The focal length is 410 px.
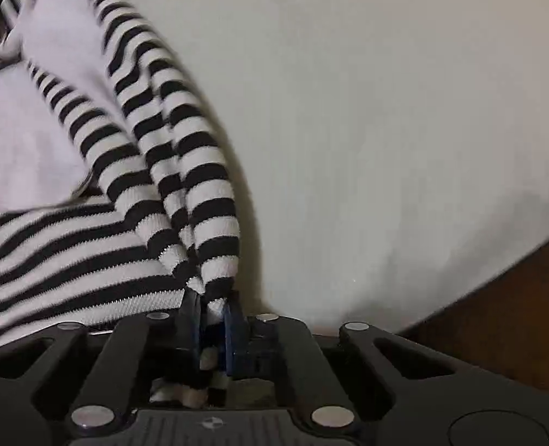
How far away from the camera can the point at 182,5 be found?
0.238 metres

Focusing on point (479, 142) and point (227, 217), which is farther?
point (479, 142)

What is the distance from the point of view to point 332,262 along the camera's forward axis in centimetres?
18.5

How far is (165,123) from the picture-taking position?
16.4cm

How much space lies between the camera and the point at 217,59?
8.73 inches

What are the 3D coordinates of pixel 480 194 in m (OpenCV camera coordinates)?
(0.104, -0.013, 0.186)

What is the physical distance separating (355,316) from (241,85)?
0.441 feet

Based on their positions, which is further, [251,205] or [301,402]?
[251,205]

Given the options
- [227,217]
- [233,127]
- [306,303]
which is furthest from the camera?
[233,127]

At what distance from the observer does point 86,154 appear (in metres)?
0.167

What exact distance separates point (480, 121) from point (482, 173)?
3.0 centimetres

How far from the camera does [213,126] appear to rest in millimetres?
209

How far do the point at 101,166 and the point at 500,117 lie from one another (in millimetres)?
204

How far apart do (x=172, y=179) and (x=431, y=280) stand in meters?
0.124

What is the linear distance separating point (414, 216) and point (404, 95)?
67mm

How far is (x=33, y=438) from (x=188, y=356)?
0.164 ft

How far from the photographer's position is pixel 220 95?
0.214 metres

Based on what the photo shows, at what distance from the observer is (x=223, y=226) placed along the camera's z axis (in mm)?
142

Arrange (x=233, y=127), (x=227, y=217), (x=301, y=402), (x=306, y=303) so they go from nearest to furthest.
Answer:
1. (x=301, y=402)
2. (x=227, y=217)
3. (x=306, y=303)
4. (x=233, y=127)

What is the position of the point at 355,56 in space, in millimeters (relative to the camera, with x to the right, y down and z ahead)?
(47, -92, 213)

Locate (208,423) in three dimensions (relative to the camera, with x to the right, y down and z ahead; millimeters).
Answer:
(-9, 31, 57)

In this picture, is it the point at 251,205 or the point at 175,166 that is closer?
the point at 175,166

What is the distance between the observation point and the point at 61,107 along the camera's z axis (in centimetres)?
19.6
